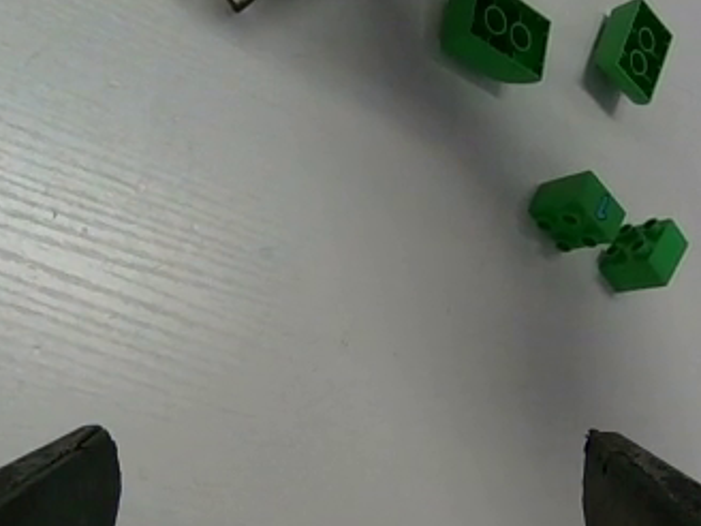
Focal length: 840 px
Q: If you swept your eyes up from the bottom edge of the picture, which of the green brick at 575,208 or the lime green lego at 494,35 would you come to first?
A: the green brick
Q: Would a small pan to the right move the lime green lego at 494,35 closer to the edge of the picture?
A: no
